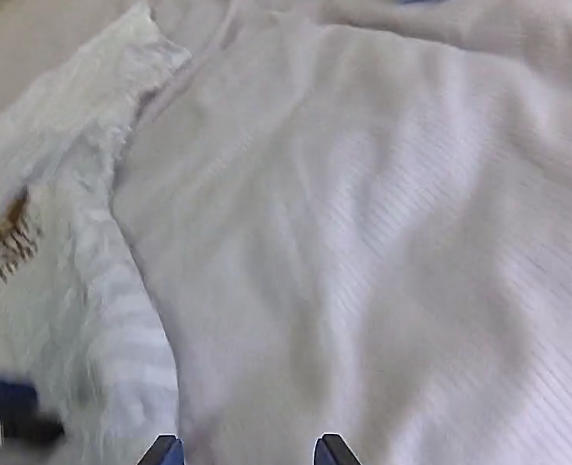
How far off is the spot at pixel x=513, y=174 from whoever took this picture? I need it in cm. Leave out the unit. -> 22.2
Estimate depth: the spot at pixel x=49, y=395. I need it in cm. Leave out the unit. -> 26.1
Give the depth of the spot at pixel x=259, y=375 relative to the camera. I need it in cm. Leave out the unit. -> 21.9
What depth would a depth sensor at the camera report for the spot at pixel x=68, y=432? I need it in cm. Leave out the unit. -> 23.6
